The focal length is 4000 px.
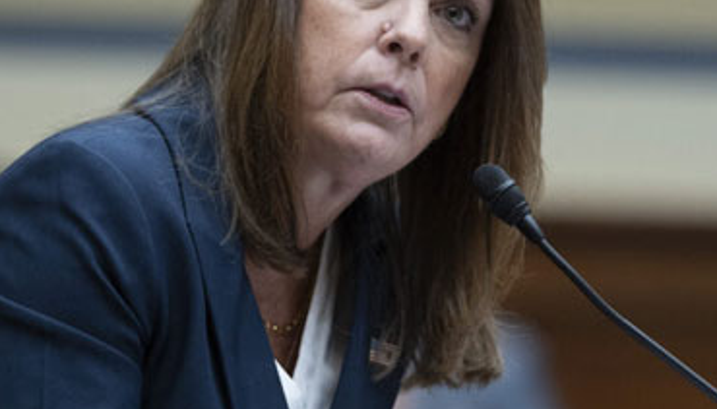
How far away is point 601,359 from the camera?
11.3 metres

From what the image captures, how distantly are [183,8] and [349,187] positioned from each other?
793 centimetres

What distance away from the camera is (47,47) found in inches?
458

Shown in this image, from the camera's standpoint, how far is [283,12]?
3417mm

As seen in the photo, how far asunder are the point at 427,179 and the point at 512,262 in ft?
0.50

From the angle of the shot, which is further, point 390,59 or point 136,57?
point 136,57

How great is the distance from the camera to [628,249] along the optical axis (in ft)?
37.1

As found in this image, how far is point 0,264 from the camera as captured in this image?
3.06m

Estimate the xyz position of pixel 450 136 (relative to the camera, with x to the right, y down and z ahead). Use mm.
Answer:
(90, -67, 3924)

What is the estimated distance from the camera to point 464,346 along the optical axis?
12.8 ft

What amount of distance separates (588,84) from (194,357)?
322 inches

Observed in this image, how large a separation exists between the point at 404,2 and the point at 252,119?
16cm

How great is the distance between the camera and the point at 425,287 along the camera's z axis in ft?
12.8

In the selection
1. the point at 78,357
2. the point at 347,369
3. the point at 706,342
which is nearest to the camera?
the point at 78,357

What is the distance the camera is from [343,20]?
3.41 meters

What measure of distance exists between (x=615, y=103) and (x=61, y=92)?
1.61 m

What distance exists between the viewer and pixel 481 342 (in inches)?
156

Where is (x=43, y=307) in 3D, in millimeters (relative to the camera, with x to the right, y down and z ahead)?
(-239, 78, 3031)

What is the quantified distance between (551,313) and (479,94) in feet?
24.4

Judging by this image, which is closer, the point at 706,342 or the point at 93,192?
the point at 93,192

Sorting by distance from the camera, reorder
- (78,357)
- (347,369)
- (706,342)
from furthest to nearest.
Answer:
(706,342), (347,369), (78,357)

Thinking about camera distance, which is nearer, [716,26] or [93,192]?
[93,192]

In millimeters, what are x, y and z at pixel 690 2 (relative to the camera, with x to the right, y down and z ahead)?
(945, -573, 11367)
